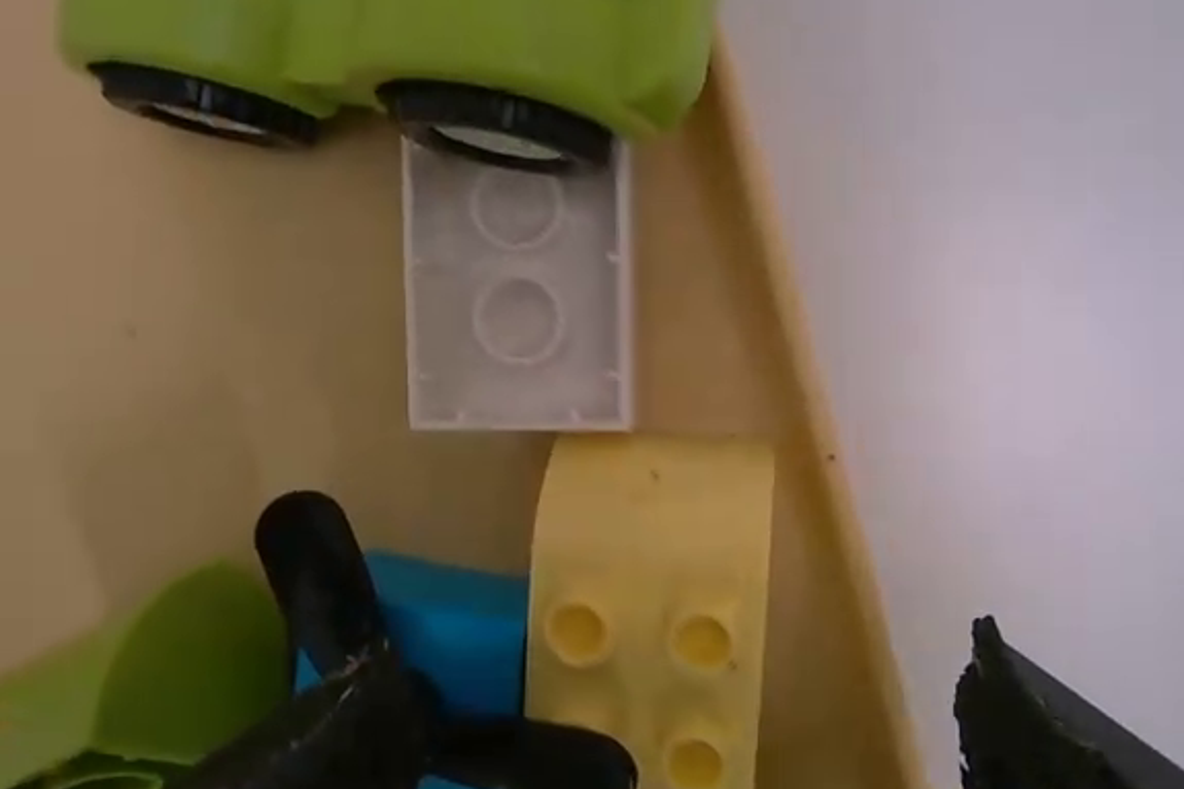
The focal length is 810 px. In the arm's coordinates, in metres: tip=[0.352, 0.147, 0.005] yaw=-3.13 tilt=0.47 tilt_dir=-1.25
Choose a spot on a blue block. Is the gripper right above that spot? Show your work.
Blue block: pixel (470, 637)
Going straight down, the gripper lands at: (691, 661)
Error right in the image ≈ -0.027 m
Error up in the image ≈ 0.004 m
Image right, in the arm's axes = (cos(yaw), sin(yaw)) = (cos(-3.13), sin(-3.13)) = (-1.000, -0.012)
Image up, in the arm's axes = (-sin(yaw), cos(yaw)) = (0.012, -1.000)
Move = error right · image right + error up · image up = -0.027 · (-1.000, -0.012) + 0.004 · (0.012, -1.000) = (0.027, -0.004) m
New position = tip + move = (0.352, 0.147) + (0.027, -0.004) = (0.379, 0.143) m
Length of the move = √(0.027² + (-0.004)²) = 0.027 m
Lined up (within 0.02 m)? 0.027 ≥ 0.02, so no
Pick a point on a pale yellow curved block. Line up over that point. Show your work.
Pale yellow curved block: pixel (659, 561)
Going straight down, the gripper lands at: (691, 661)
Error right in the image ≈ -0.004 m
Error up in the image ≈ 0.012 m
Image right, in the arm's axes = (cos(yaw), sin(yaw)) = (cos(-3.13), sin(-3.13)) = (-1.000, -0.012)
Image up, in the arm's axes = (-sin(yaw), cos(yaw)) = (0.012, -1.000)
Move = error right · image right + error up · image up = -0.004 · (-1.000, -0.012) + 0.012 · (0.012, -1.000) = (0.004, -0.012) m
New position = tip + move = (0.352, 0.147) + (0.004, -0.012) = (0.356, 0.135) m
Length of the move = √(0.004² + (-0.012)²) = 0.013 m
Lined up before the move (within 0.02 m)? 0.013 < 0.02, so yes
